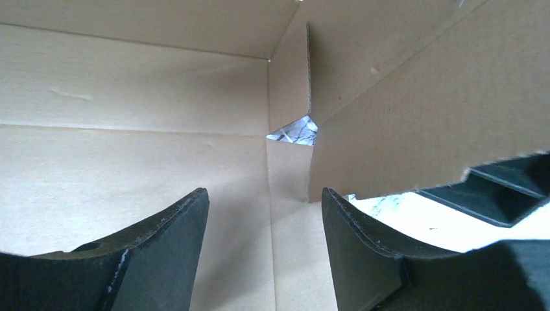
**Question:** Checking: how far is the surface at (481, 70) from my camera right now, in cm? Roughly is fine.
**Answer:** 9

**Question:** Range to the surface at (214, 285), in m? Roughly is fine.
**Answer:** 0.17

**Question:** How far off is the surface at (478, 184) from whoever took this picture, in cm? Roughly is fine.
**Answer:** 14

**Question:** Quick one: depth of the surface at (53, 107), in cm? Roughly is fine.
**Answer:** 16

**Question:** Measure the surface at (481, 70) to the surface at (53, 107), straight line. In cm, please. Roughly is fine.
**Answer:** 21

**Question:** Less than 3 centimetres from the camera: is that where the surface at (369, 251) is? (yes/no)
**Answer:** No.

